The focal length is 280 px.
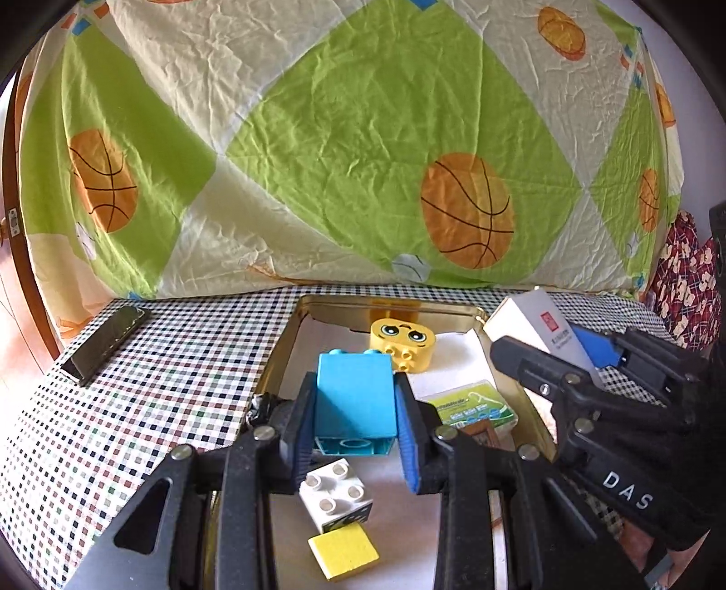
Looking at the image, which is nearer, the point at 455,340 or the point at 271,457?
the point at 271,457

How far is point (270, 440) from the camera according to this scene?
7.4 centimetres

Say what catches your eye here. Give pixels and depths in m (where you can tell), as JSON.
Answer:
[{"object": "yellow face block", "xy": [401, 346], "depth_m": 0.243}, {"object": "white block", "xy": [336, 497], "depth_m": 0.115}, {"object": "blue block", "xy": [354, 402], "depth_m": 0.104}, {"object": "tin", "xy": [290, 345], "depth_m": 0.250}, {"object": "green packet", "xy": [471, 404], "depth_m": 0.187}, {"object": "yellow tile", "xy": [344, 556]}]

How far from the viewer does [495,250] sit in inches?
14.08

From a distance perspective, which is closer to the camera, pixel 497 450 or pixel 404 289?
pixel 497 450

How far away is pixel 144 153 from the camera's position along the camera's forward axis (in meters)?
0.233

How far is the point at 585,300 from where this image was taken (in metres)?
0.409

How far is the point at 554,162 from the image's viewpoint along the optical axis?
292 mm

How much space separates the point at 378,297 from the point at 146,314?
320 millimetres

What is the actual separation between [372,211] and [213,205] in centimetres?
20.1

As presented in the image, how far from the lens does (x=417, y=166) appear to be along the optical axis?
0.291m

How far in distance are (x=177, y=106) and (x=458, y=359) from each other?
1.454 ft

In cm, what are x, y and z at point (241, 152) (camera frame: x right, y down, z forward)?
(-13.2, -18.3, 26.6)

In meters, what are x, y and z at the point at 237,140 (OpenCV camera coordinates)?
(-0.136, -0.195, 0.255)

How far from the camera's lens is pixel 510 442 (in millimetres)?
175

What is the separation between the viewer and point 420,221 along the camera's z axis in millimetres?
327

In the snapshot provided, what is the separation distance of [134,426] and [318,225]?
1.000 feet

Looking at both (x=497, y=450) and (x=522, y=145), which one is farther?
(x=522, y=145)
